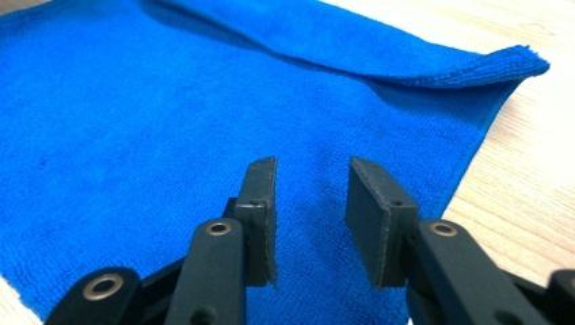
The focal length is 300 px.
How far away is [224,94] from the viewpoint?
0.17 m

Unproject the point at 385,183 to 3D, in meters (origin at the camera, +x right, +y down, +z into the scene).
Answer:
(0.029, 0.006, 0.085)

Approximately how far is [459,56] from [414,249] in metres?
0.15

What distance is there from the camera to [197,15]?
201 millimetres

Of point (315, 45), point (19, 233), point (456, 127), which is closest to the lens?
point (19, 233)

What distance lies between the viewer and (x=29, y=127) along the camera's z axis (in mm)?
161

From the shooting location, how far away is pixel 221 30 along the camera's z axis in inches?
7.79

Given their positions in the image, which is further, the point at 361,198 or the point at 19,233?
the point at 19,233

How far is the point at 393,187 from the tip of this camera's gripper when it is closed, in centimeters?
3.7

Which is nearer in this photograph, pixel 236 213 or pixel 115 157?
pixel 236 213

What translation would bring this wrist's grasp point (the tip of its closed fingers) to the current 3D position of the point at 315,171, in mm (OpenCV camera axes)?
(4, -5, 22)

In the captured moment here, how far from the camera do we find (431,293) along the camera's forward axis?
6.3 cm

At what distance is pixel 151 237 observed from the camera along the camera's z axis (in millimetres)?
112

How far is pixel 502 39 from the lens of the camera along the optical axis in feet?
0.65

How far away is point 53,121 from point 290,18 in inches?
6.02

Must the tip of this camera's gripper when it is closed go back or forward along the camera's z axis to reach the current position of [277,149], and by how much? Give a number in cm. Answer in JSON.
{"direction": "forward", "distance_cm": 3.4}

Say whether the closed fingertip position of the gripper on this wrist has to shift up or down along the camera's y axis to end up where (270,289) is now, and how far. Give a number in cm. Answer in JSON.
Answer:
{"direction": "down", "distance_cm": 3.3}

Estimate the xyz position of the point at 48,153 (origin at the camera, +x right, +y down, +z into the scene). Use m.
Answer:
(-0.124, -0.005, 0.152)

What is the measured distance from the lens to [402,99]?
6.53 inches

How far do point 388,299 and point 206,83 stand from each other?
0.478ft

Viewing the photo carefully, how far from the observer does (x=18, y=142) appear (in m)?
0.15

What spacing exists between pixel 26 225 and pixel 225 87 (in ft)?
0.38

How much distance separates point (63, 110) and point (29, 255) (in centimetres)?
8.4

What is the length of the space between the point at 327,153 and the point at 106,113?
0.13 metres

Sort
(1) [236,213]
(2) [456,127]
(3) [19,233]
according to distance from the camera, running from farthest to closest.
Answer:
(2) [456,127], (3) [19,233], (1) [236,213]

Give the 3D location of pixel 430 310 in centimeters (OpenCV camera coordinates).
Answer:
(3.0, 3.1, 6.1)

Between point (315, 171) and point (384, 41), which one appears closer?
point (315, 171)
